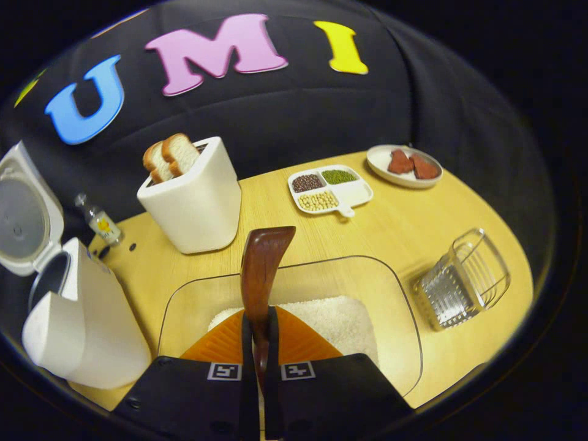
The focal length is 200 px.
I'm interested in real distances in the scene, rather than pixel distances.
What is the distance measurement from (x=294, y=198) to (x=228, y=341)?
330 mm

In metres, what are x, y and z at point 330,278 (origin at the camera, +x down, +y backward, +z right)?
(0.088, -0.254, 0.052)

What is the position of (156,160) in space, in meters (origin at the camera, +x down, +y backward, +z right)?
(-0.105, -0.227, -0.200)

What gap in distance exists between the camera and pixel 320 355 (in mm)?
77

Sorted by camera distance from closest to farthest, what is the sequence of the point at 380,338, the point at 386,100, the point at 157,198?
the point at 380,338 → the point at 157,198 → the point at 386,100

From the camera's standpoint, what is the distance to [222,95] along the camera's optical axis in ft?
1.335

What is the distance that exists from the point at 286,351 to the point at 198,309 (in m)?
0.213

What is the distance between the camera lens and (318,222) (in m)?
0.341

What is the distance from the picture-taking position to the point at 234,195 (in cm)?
37.0

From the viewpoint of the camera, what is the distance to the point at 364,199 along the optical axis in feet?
1.158

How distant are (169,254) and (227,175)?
0.214 m

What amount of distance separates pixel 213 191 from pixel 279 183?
0.215 m

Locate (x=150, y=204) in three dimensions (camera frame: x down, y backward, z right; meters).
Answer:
(-0.029, -0.229, -0.206)

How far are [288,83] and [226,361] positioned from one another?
651mm

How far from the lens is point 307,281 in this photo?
25.4 cm

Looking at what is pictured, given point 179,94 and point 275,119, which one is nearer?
point 179,94

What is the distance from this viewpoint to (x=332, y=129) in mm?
589

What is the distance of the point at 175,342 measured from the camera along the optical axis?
18.8cm

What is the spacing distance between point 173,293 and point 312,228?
269 millimetres

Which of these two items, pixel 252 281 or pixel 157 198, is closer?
pixel 252 281

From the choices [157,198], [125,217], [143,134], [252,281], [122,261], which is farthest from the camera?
[125,217]

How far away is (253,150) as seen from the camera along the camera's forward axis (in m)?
0.552

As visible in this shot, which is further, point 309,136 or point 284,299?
point 309,136
